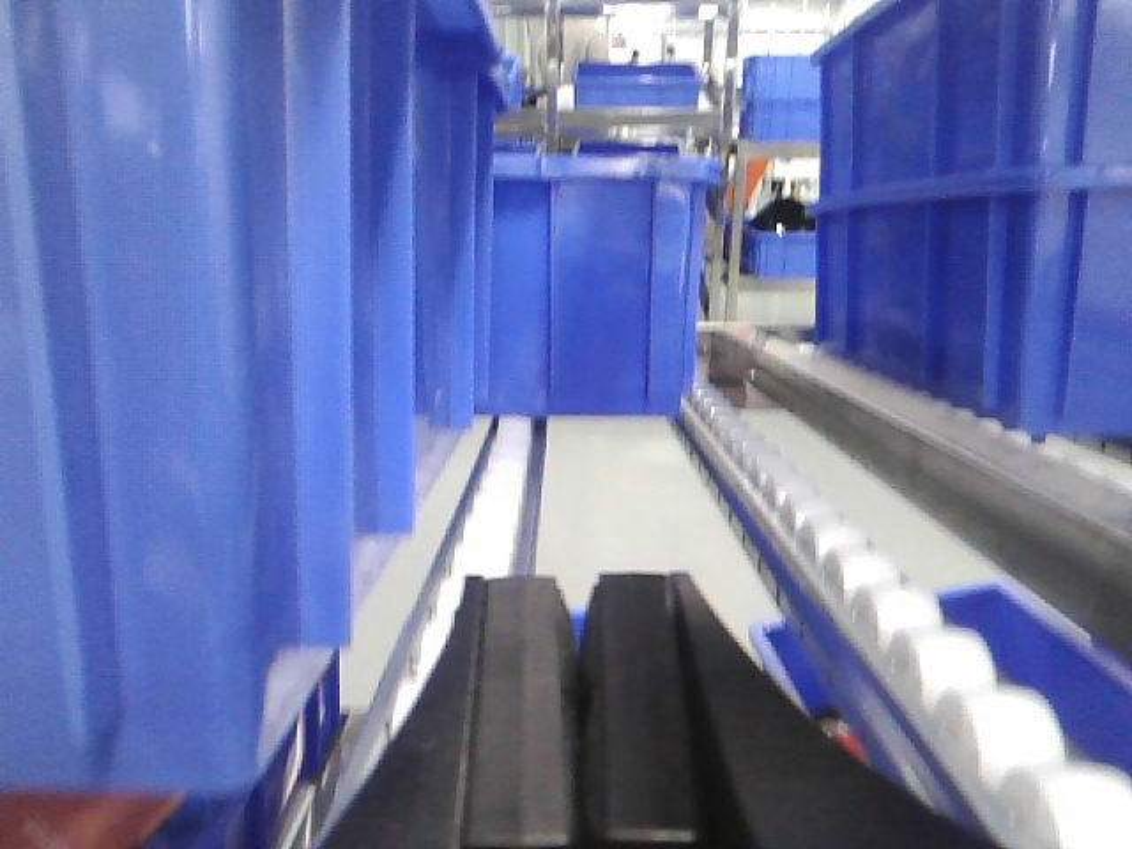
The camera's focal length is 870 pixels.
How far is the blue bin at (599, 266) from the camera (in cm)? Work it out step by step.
Actual size ≈ 17.3 cm
Edge pixels: (590, 412), (607, 156)
Size in pixels = √((607 - 590)² + (412 - 156)²) = 257 px
Distance from the camera = focal length · actual size / size in pixels = 870 · 17.3 / 257 = 58.6 cm
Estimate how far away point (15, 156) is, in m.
0.14
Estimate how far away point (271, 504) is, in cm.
18.5
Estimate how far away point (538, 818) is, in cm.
6.9
